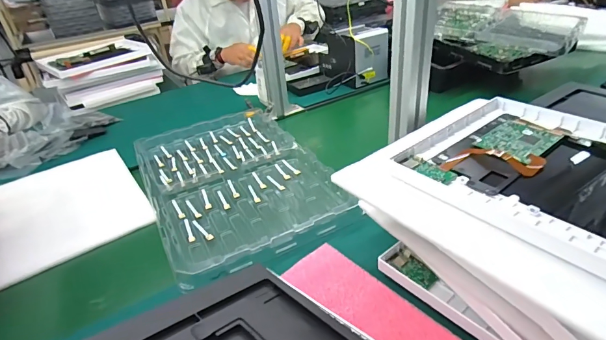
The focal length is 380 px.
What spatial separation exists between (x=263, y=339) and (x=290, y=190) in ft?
1.13

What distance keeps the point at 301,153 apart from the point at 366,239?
0.841 ft

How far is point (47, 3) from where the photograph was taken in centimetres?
221.2

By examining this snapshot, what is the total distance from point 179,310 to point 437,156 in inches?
13.48

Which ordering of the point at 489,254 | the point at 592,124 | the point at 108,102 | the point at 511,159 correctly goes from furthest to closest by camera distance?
1. the point at 108,102
2. the point at 592,124
3. the point at 511,159
4. the point at 489,254

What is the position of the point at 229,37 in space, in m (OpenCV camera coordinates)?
(-0.272, -0.491, 1.396)

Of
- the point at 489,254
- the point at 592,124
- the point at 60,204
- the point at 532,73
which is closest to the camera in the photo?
the point at 489,254

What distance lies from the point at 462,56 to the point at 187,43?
923 millimetres

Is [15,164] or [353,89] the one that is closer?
[15,164]

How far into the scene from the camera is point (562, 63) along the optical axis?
1.24 metres

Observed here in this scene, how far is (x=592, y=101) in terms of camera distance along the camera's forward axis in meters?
0.68

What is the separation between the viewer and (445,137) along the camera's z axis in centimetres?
50.8

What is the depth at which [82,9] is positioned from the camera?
2.31 meters

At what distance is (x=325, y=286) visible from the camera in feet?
1.55

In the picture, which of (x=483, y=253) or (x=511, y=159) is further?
(x=511, y=159)

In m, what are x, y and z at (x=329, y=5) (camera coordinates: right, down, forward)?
(0.111, -0.677, 1.554)

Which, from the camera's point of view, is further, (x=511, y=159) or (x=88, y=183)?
(x=88, y=183)

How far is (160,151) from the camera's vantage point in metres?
0.84

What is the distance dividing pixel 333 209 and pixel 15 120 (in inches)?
38.57

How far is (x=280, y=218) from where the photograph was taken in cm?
61.9

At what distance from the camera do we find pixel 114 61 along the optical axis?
118.3 centimetres

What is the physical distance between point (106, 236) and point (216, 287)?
44.6 centimetres

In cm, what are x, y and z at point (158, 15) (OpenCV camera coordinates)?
(-97.5, -104.6, 256.1)
